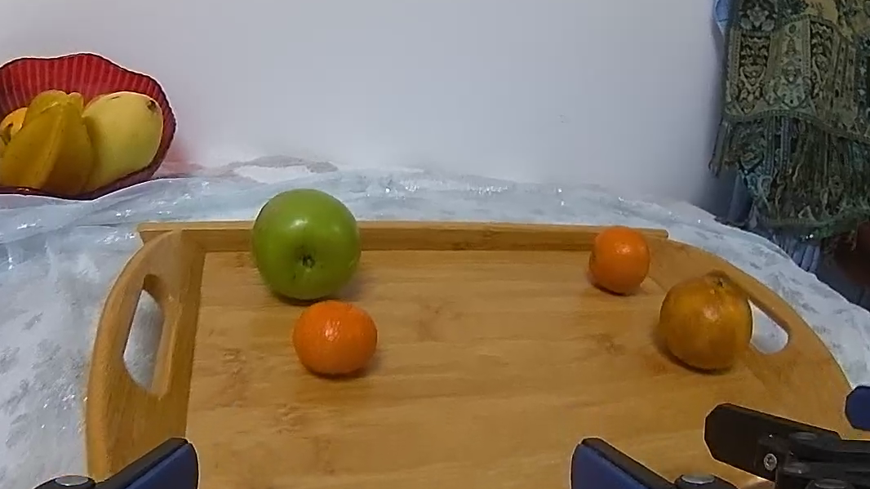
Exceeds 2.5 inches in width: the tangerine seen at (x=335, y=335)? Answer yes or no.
no

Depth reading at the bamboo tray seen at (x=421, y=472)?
8.8 inches

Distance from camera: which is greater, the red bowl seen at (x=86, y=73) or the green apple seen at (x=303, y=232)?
the red bowl

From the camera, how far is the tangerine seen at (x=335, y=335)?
10.1 inches

